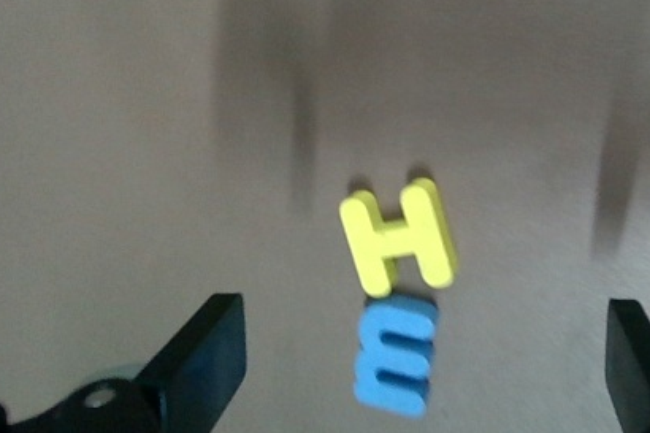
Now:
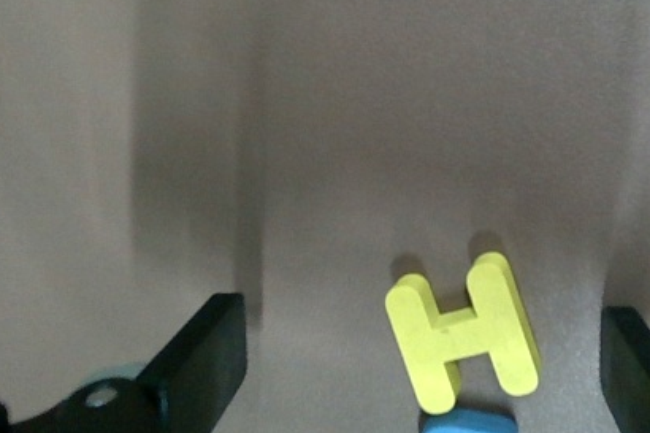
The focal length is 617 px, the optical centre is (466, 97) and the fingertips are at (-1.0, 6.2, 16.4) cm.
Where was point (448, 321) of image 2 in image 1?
[386, 228]
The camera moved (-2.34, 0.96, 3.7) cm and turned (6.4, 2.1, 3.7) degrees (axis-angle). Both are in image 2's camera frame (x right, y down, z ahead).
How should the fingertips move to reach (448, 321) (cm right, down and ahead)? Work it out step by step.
In image 1: (386, 228)
Lens distortion: small
Without the rotation = (386, 228) rotated by (-6.4, -2.1, -3.7) degrees = (371, 309)
Disparity in x = 371 - 448 = -77 px
Pixels from centre = 371 - 466 = -95 px
Depth = (focal length * move right - pixels from centre * move ahead) / disparity = (617 * (-2.34) - (-95) * 3.7) / (-77) = (-1443.78 - (-351.5)) / (-77) = -1092.28 / (-77) = 14.2 cm
Right of the camera = (x - centre x) * depth / focal length = (448 - 466) * 14.2 / 617 = -0.4 cm
Down from the camera = (y - centre y) * depth / focal length = (321 - 97) * 14.2 / 617 = 5.2 cm
From the fingertips = (right, down, depth) - fingertips = (-0.4, 5.2, 14.2) - (-1.0, 6.2, 16.4) = (0.6, -1.0, -2.2) cm
Between the fingers? maybe
